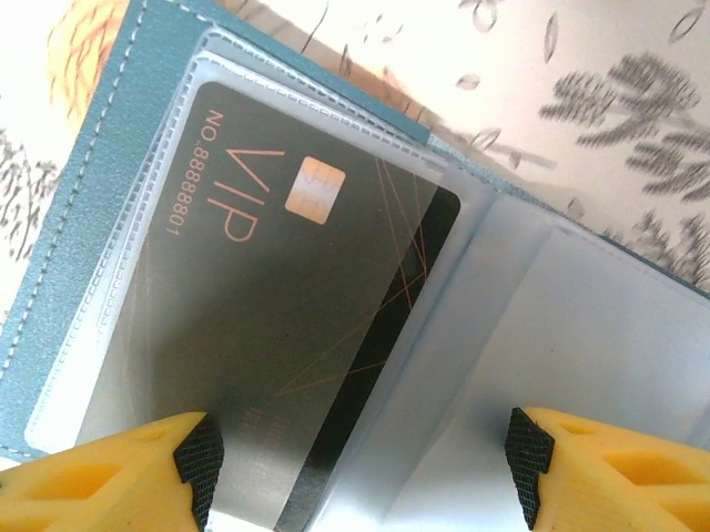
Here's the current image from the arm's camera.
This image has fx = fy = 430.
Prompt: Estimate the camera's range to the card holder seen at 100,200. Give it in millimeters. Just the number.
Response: 81

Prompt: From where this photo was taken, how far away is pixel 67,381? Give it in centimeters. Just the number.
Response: 8.6

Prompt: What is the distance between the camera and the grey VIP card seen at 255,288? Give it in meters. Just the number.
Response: 0.084

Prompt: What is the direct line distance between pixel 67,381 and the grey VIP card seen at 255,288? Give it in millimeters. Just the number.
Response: 43

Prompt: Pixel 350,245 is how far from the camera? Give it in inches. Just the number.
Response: 3.3

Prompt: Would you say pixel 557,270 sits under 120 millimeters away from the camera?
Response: yes

